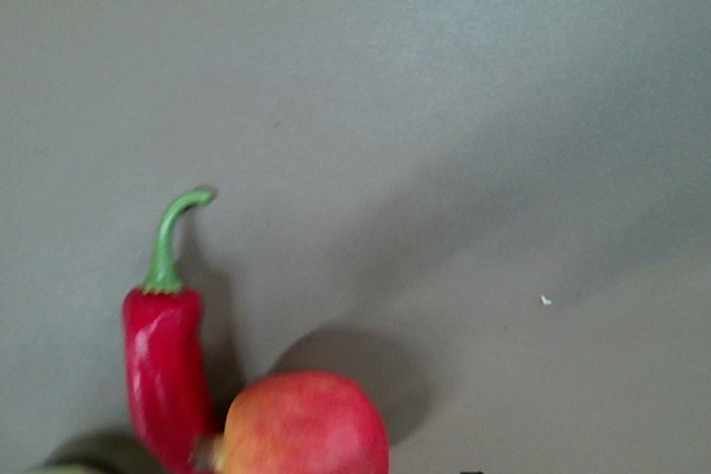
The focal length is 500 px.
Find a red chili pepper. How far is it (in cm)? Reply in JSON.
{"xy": [167, 378], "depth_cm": 22.2}
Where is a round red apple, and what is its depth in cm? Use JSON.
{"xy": [304, 452], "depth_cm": 20.6}
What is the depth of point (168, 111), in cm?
22.6
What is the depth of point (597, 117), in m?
0.222
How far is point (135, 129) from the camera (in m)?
0.229
